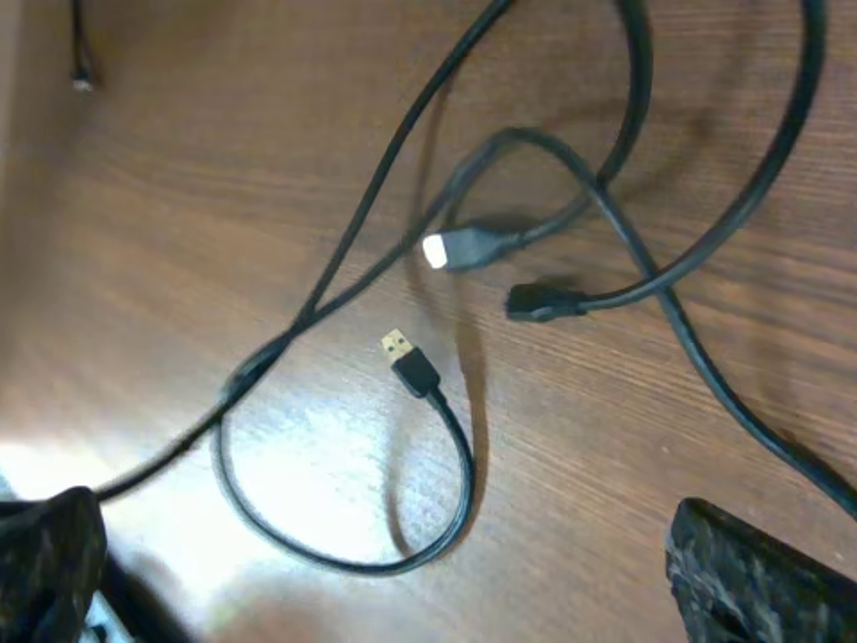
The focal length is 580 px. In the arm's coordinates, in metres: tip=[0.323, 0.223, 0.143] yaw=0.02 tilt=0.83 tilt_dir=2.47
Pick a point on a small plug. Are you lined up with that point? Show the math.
Small plug: at (541, 302)
Going straight down, the gripper lands at: (665, 435)
Error right in the picture: about -0.047 m
Error up in the picture: about 0.051 m
Picture right, in the arm's axes = (cos(yaw), sin(yaw)) = (cos(0.02), sin(0.02)) = (1.000, 0.020)
Picture up, in the arm's axes = (-sin(yaw), cos(yaw)) = (-0.020, 1.000)
Move = error right * picture right + error up * picture up = -0.047 * (1.000, 0.020) + 0.051 * (-0.020, 1.000) = (-0.048, 0.050) m
New position = tip + move = (0.323, 0.223) + (-0.048, 0.050) = (0.275, 0.273) m
Distance to move = sqrt((-0.048)^2 + 0.050^2) = 0.069 m
Lined up (within 0.02 m)? 0.069 >= 0.02, so no
